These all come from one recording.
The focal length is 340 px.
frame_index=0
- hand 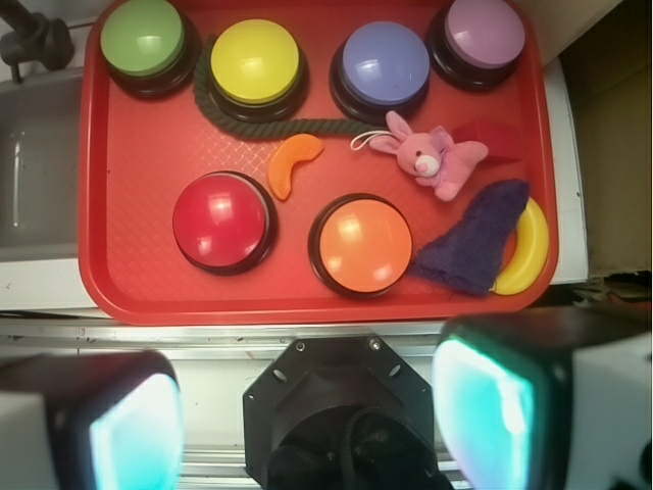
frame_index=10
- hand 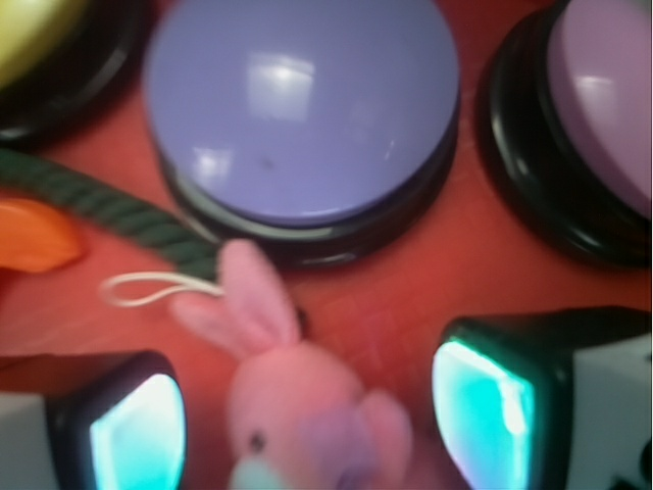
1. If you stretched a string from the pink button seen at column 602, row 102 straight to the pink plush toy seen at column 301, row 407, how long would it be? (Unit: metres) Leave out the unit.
0.095
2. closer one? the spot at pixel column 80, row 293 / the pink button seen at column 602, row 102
pink button seen at column 602, row 102
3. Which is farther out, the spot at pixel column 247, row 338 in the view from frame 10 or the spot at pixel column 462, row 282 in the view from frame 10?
spot at pixel column 462, row 282 in the view from frame 10
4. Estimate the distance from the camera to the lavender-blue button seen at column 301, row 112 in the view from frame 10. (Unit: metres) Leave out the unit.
0.068
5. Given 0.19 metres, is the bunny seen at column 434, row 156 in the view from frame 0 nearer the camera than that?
no
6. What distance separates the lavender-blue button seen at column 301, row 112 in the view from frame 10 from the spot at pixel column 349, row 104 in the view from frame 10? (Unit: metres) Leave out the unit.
0.010
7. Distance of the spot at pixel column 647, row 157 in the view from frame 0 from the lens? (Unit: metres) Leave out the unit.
0.240
